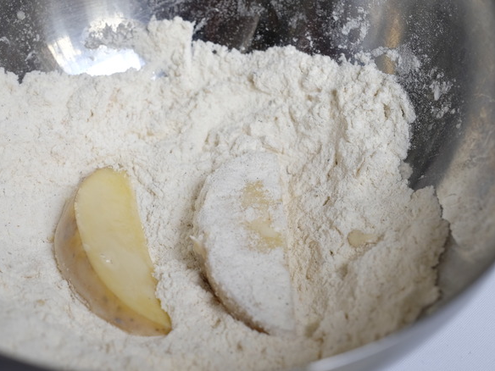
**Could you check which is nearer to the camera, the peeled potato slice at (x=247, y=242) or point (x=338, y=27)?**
peeled potato slice at (x=247, y=242)

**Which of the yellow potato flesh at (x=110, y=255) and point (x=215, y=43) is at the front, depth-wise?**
yellow potato flesh at (x=110, y=255)

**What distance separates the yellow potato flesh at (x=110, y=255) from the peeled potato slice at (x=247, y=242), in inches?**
2.3

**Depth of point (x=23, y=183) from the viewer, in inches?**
16.0

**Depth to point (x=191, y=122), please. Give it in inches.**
16.8

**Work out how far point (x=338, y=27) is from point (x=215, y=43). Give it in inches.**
2.4

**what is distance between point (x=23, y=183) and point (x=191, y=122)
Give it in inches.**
3.4

